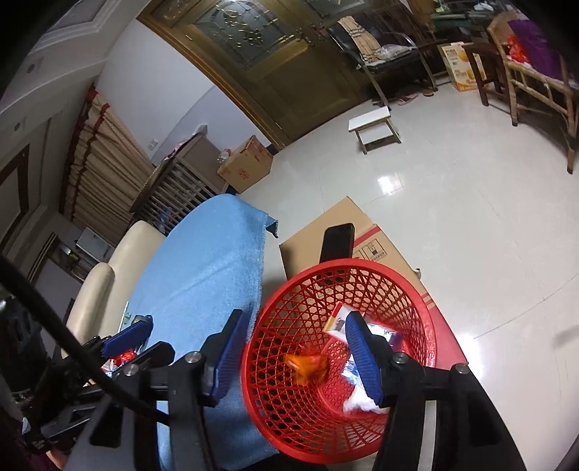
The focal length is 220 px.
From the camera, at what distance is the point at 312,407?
277mm

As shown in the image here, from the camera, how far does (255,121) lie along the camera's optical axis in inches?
85.25

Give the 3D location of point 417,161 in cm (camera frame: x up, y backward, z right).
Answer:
(52.4, -102.3, 69.8)

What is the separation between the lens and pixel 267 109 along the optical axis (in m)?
2.094

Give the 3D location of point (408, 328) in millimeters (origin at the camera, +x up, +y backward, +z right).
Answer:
(-93, -242, 144)

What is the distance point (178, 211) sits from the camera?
2334mm

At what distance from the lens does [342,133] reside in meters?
1.752

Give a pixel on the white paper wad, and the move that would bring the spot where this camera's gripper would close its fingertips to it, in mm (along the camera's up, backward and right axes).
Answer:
[362,402], offset (-144, -89, 84)

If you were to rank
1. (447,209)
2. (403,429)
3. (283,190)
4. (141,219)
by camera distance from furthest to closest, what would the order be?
(141,219)
(283,190)
(447,209)
(403,429)

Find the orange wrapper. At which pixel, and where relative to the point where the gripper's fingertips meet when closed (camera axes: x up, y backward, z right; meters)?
(308,366), offset (-0.123, -0.162, 0.021)

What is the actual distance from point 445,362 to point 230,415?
0.295 meters

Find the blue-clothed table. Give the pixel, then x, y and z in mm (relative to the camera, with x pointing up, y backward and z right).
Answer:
[210,261], at (-12, -406, -158)

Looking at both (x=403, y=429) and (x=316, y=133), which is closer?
(x=403, y=429)

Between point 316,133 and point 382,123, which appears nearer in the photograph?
point 382,123

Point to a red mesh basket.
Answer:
(290, 308)

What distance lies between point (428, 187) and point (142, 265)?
1.493 meters

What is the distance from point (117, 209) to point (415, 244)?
167.91 inches

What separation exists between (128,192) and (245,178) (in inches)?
86.37

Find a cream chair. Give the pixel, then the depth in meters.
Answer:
(131, 261), 0.923 meters

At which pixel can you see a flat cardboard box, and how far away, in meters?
[306,246], 0.525 meters

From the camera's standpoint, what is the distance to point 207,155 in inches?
86.27

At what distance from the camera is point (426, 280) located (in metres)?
0.699

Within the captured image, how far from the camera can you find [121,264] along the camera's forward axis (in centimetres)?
86.8
